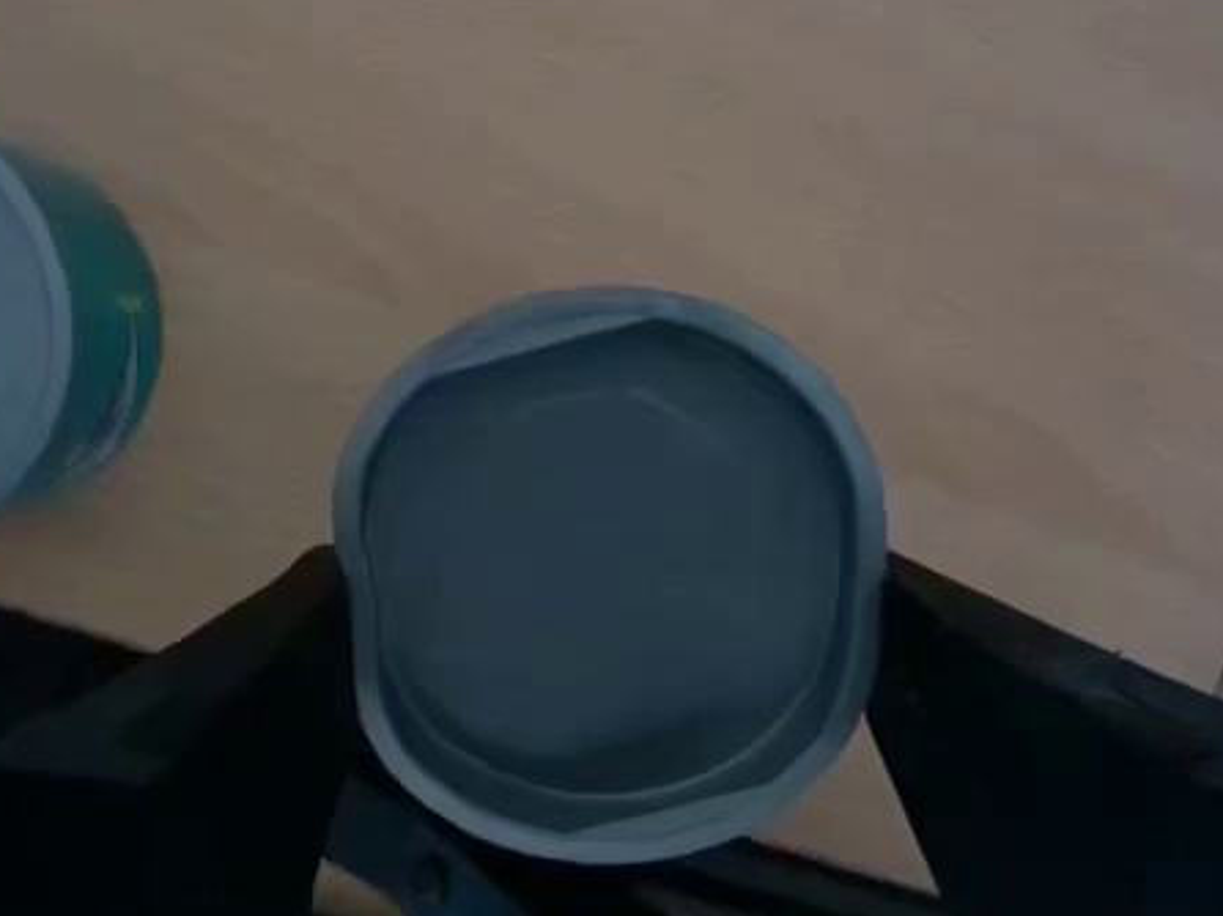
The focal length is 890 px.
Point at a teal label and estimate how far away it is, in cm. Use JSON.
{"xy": [113, 311], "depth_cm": 13.4}
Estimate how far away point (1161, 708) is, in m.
0.066
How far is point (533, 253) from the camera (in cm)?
14.6
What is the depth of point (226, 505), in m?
0.150
